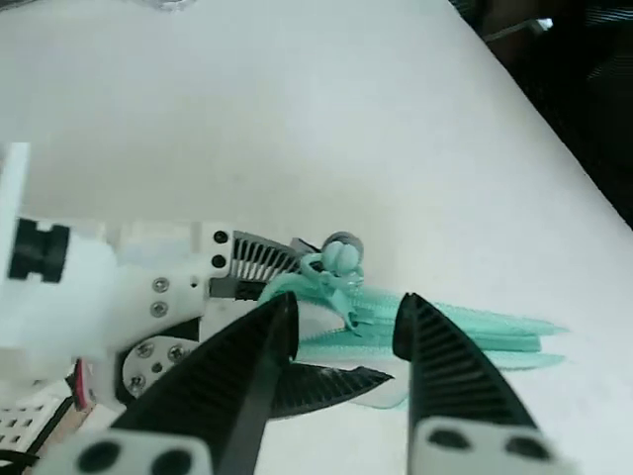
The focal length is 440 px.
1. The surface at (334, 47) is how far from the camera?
42.9 cm
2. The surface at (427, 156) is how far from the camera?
41.8 cm
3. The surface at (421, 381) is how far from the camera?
9.6 cm
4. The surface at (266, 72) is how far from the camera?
40.6 cm
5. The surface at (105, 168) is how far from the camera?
35.3 cm
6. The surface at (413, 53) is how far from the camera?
44.7 cm
